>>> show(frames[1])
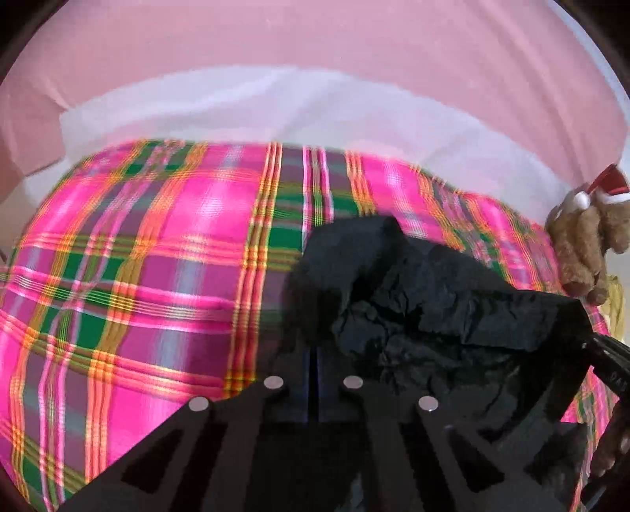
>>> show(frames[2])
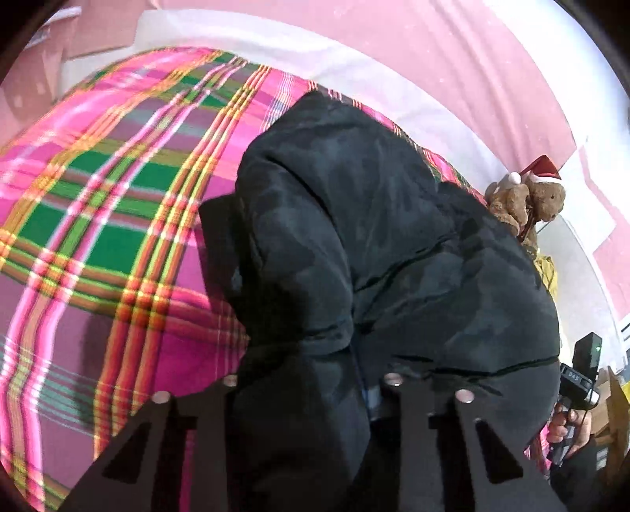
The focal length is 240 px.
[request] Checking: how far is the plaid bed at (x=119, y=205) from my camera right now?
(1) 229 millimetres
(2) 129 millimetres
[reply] 2
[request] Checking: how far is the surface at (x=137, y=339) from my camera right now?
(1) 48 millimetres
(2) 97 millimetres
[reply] 2
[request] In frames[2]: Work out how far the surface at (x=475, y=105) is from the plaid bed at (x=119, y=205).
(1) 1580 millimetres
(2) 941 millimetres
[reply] 2
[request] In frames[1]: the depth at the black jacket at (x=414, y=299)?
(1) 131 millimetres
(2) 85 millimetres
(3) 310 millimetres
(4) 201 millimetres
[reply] 4
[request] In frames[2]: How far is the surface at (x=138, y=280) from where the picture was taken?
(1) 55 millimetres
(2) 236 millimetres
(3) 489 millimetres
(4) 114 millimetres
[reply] 4
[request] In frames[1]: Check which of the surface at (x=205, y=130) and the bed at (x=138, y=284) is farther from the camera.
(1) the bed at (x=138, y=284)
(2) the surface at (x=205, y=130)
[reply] 2
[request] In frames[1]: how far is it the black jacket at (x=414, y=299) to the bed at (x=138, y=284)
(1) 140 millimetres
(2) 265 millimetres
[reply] 2
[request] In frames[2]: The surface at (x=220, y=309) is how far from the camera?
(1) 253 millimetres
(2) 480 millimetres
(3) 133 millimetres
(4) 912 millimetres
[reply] 3
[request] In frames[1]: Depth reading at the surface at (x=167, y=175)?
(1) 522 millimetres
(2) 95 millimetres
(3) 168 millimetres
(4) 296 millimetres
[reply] 4
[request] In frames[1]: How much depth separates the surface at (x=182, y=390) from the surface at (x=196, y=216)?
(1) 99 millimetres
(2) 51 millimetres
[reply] 1
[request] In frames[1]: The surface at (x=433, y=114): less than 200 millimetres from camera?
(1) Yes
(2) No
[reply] 2
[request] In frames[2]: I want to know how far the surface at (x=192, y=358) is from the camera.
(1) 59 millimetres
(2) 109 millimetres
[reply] 2
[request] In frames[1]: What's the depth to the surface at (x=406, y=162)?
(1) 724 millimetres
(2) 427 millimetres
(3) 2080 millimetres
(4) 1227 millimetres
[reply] 2
